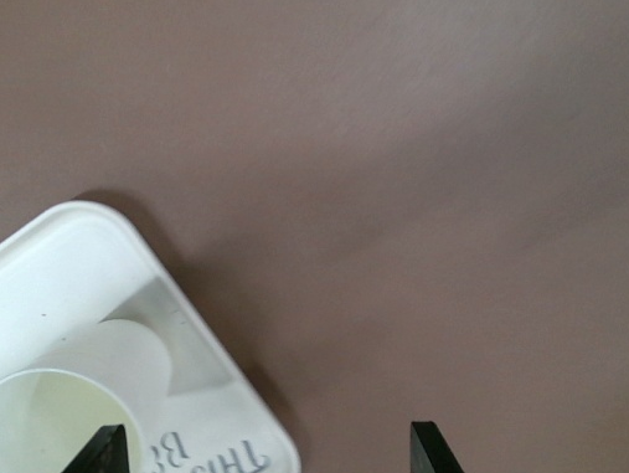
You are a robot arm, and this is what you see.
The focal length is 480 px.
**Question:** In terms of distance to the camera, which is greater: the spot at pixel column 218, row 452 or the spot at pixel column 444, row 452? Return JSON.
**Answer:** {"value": "spot at pixel column 218, row 452"}

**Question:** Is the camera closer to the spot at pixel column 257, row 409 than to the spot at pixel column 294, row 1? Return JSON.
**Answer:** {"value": false}

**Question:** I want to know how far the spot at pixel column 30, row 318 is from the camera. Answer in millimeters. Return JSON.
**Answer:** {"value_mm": 274}

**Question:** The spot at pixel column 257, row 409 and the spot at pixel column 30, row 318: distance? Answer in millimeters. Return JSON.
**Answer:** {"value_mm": 144}

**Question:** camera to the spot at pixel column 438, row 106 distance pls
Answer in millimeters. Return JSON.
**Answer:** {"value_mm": 257}

